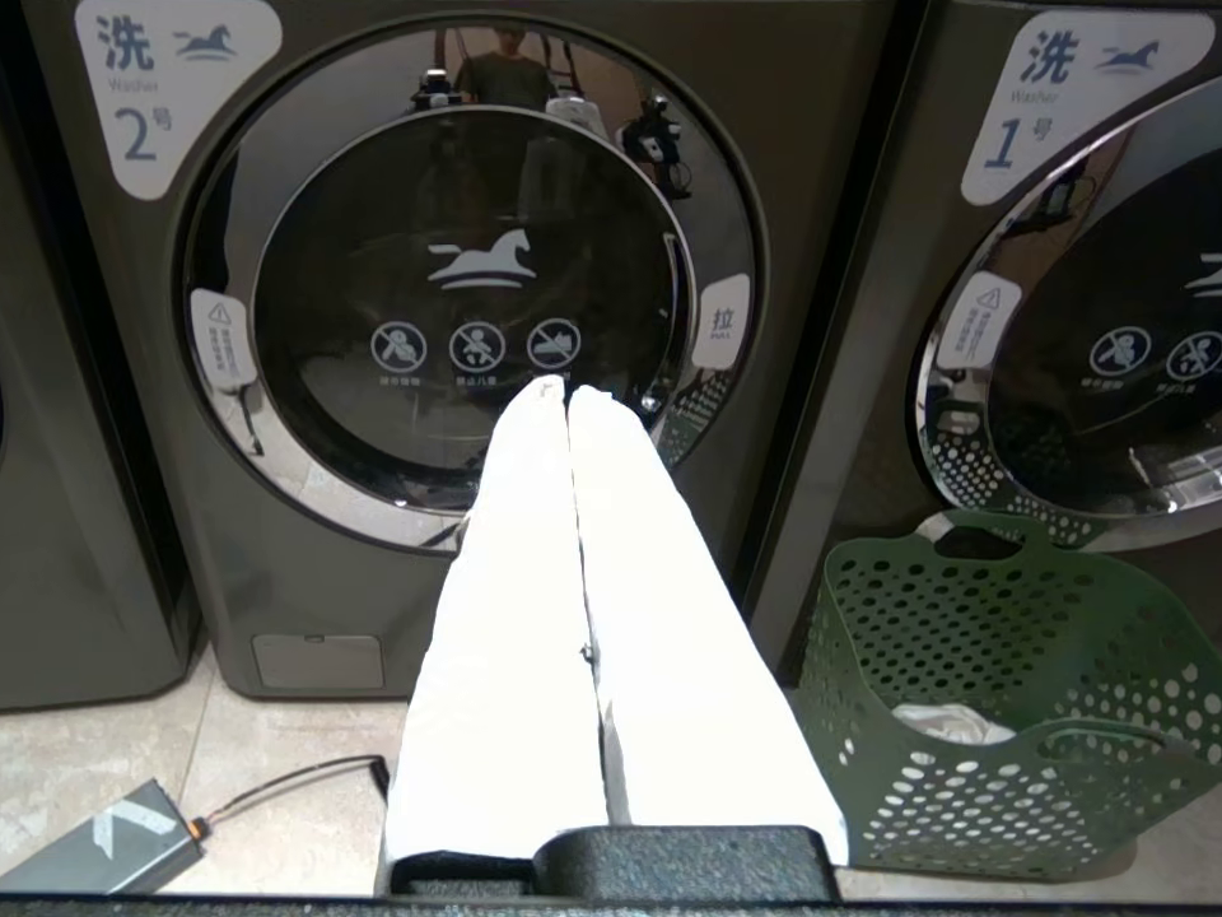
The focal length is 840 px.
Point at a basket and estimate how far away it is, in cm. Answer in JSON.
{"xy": [1045, 638], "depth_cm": 101.7}
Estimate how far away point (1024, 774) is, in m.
0.785
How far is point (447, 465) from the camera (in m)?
0.890
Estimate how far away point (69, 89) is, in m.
0.629
